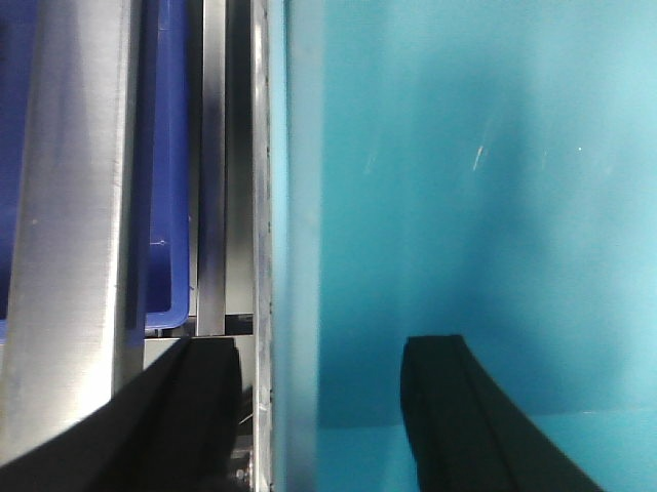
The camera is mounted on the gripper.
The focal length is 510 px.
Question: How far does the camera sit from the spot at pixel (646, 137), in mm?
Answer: I'd estimate 199 millimeters.

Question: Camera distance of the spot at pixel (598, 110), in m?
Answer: 0.198 meters or so.

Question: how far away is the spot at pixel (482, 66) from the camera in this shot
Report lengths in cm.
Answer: Roughly 19.9 centimeters from the viewpoint.

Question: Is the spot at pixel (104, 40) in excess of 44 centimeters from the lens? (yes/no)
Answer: no

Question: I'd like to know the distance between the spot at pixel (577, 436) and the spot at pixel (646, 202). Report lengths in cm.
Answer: Around 9.6 centimeters.

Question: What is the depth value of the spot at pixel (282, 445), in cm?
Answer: Its depth is about 10.8 centimeters.

